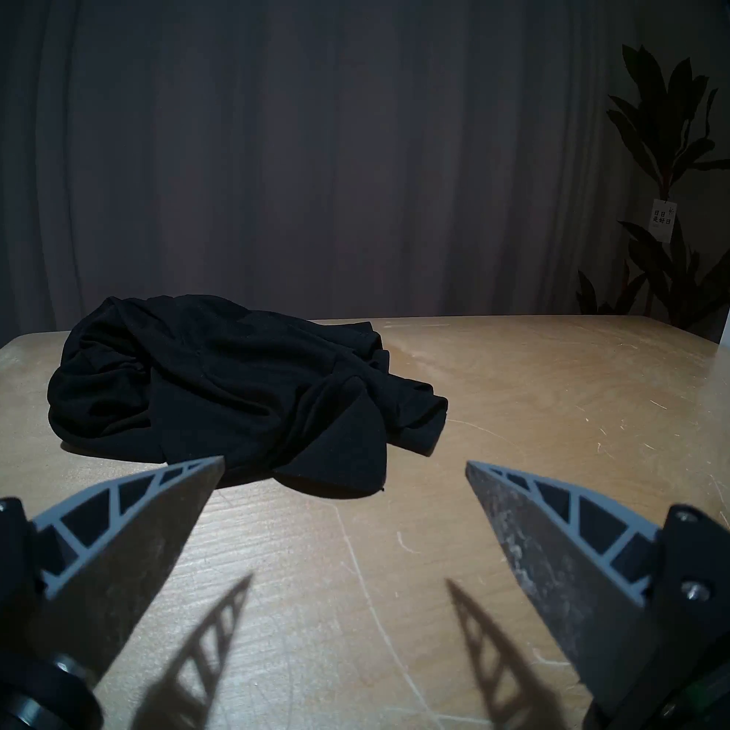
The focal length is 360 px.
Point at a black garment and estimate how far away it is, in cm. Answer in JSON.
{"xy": [236, 386], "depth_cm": 21.4}
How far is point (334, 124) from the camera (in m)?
0.908
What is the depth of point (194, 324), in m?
0.262
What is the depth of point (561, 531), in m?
0.066
